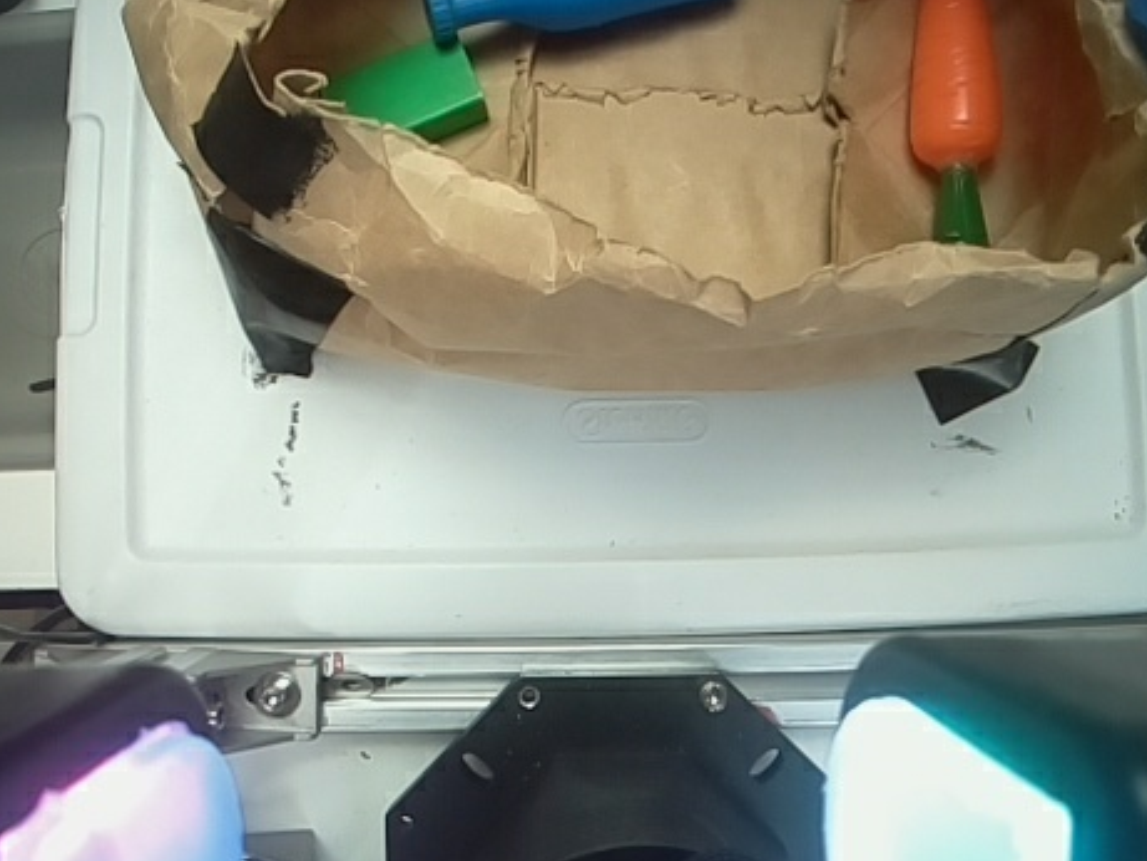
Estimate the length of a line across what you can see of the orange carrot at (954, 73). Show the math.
True size ≈ 2.8 cm
Endpoints: (911, 73), (998, 73)
Apparent size = 998 - 911 = 87 px
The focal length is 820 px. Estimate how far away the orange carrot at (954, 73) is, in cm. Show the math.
Distance from the camera = focal length · true size / apparent size = 820 · 2.8 / 87 = 26.4 cm
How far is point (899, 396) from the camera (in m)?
0.282
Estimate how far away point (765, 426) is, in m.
0.282
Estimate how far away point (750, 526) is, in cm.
28.0
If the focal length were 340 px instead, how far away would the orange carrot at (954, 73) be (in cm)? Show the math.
Distance from the camera = focal length · true size / apparent size = 340 · 2.8 / 87 = 10.9 cm
